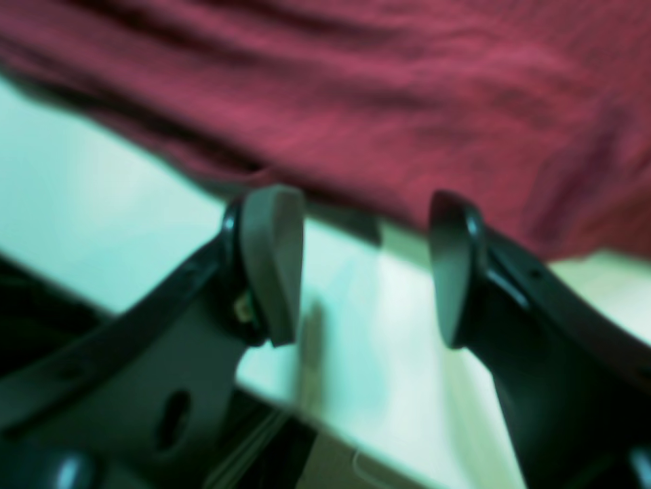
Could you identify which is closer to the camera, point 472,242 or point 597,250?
point 472,242

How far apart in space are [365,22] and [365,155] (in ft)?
0.20

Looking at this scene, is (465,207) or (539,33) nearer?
(465,207)

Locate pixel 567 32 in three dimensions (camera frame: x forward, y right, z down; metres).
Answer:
(0.149, 0.104, -0.091)

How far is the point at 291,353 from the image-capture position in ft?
0.47

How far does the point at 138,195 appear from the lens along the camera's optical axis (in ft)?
0.53

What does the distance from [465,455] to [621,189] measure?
0.12 m

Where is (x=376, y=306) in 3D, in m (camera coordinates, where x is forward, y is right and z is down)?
(0.139, 0.019, 0.023)

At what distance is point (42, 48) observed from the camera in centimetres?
16.8

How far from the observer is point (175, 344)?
0.07 m

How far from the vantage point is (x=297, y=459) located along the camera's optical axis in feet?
2.58

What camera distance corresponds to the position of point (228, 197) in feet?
0.51

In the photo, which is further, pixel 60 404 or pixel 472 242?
pixel 472 242

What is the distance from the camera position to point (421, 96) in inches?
5.77

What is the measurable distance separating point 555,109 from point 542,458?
5.22 inches

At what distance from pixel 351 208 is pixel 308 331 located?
4.9 centimetres

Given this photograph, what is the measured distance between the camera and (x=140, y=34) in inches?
6.72
